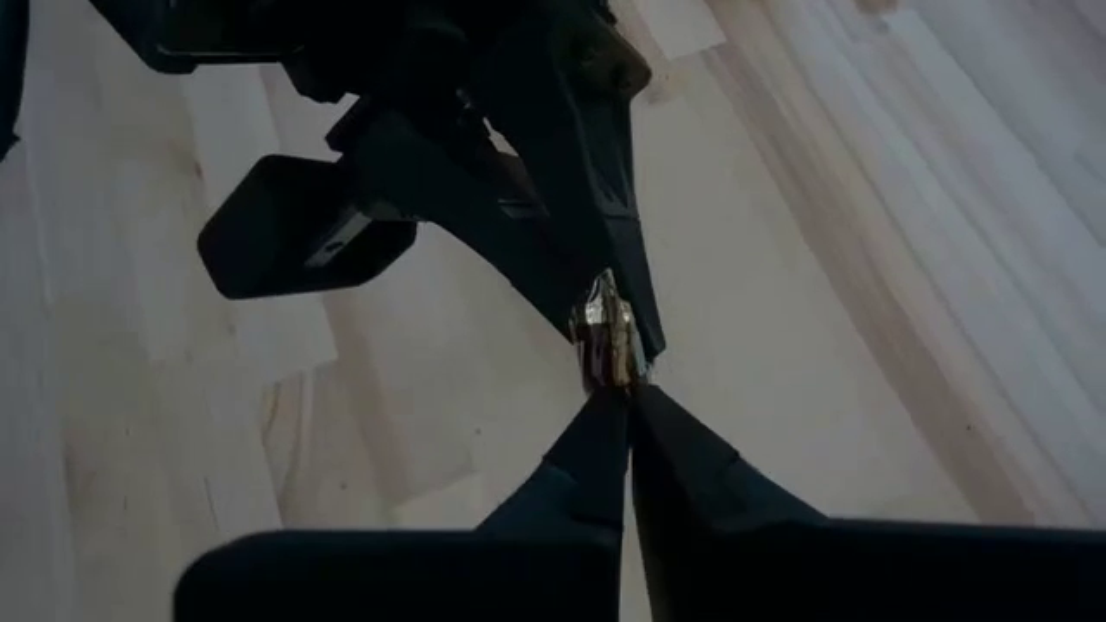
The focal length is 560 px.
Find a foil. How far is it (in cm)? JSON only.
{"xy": [603, 329], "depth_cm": 11.9}
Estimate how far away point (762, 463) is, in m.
0.264
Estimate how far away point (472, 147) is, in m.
0.143
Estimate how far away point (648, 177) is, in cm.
31.2
